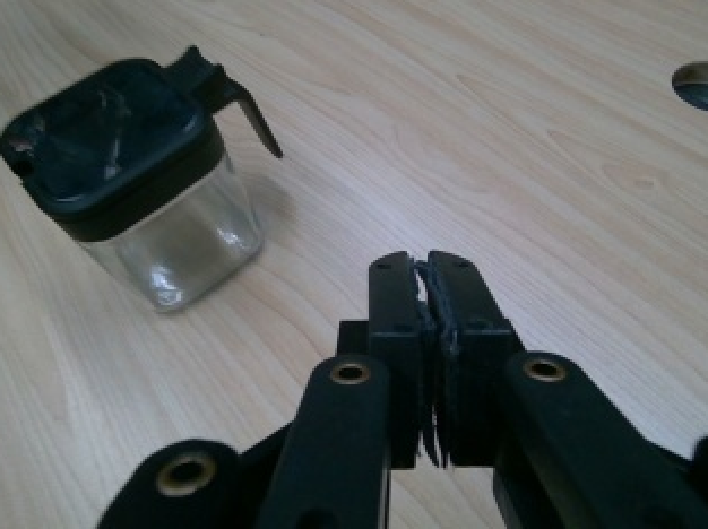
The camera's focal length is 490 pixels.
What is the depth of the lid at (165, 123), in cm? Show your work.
Physical span ≈ 9.6 cm
Endpoints: (28, 190), (240, 87)
Span in the image = √((240 - 28)² + (190 - 87)²) = 236 px
Depth = focal length × physical span / span in the image = 490 × 9.6 / 236 = 19.9 cm
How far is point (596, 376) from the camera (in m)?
0.215
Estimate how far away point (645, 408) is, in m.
0.206
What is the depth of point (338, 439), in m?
0.057
